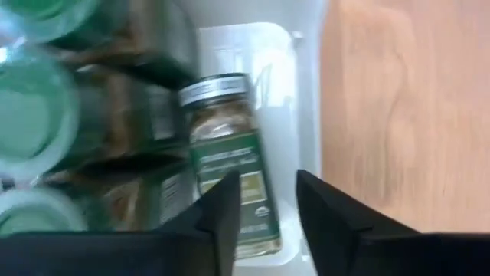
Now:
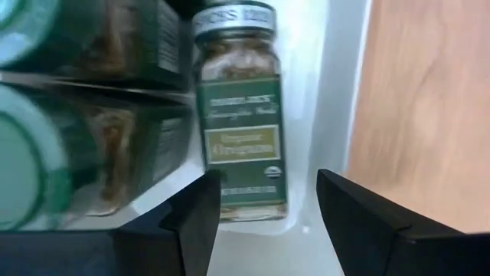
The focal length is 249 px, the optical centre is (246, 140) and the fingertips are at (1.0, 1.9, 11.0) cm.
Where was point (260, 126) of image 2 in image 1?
[245, 174]
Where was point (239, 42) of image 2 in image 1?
[218, 107]
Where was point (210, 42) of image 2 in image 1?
[195, 110]
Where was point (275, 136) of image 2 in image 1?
[259, 181]
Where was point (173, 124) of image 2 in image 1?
[173, 180]
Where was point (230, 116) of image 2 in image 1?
[218, 169]
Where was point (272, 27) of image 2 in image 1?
[245, 89]
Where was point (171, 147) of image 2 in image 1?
[175, 199]
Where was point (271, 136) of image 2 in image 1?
[256, 181]
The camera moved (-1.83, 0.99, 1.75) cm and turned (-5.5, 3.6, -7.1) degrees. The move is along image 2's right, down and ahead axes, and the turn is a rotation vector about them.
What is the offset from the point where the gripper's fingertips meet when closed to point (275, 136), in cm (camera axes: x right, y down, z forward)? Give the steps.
Match in image 1: (259, 181)
Lens distortion: small
Without the rotation = (259, 181) rotated by (5.5, -3.6, 7.1) degrees = (240, 157)
Disparity in x = 240 − 275 = -35 px
Pixels from centre = 240 − 246 = -6 px
Depth = (focal length × move right − pixels from centre × move ahead) / disparity = (249 × (-1.83) − (-6) × 1.75) / (-35) = (-455.67 − (-10.5)) / (-35) = -445.17 / (-35) = 12.7 cm
Right of the camera = (x − centre x) × depth / focal length = (275 − 246) × 12.7 / 249 = 1.5 cm
Down from the camera = (y − centre y) × depth / focal length = (136 − 140) × 12.7 / 249 = -0.2 cm
From the fingertips = (right, down, depth) − fingertips = (1.5, -0.2, 12.7) − (1.0, 1.9, 11.0) = (0.5, -2.1, 1.7) cm
Between the fingers? no
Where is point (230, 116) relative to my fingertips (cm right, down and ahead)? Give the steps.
Match in image 1: (218, 169)
Lens distortion: small
Without the rotation = (218, 169) rotated by (5.5, -3.6, 7.1) degrees = (200, 141)
Disparity in x = 200 − 230 = -30 px
Pixels from centre = 200 − 246 = -46 px
Depth = (focal length × move right − pixels from centre × move ahead) / disparity = (249 × (-1.83) − (-46) × 1.75) / (-30) = (-455.67 − (-80.5)) / (-30) = -375.17 / (-30) = 12.5 cm
Right of the camera = (x − centre x) × depth / focal length = (230 − 246) × 12.5 / 249 = -0.8 cm
Down from the camera = (y − centre y) × depth / focal length = (116 − 140) × 12.5 / 249 = -1.2 cm
From the fingertips = (right, down, depth) − fingertips = (-0.8, -1.2, 12.5) − (1.0, 1.9, 11.0) = (-1.8, -3.1, 1.5) cm
Between the fingers? no
